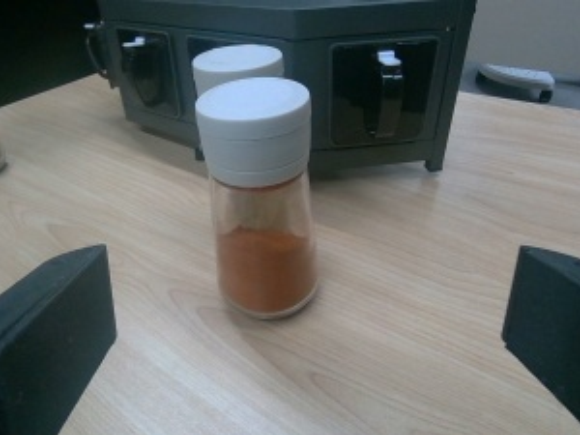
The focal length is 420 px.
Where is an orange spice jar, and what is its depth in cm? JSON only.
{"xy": [252, 111], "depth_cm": 21.2}
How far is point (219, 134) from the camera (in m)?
0.214
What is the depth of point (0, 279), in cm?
34.9
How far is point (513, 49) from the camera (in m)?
1.516
